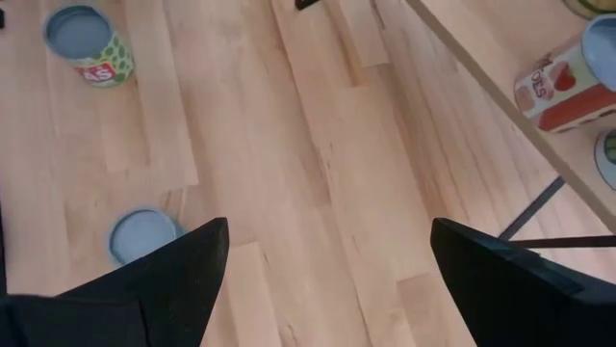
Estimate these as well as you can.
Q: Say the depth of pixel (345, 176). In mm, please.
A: 376 millimeters
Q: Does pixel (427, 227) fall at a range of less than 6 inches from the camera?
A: no
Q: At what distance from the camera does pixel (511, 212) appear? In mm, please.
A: 397 millimeters
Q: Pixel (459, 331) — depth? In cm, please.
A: 35.2 centimeters
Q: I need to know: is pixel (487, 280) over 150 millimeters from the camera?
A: no
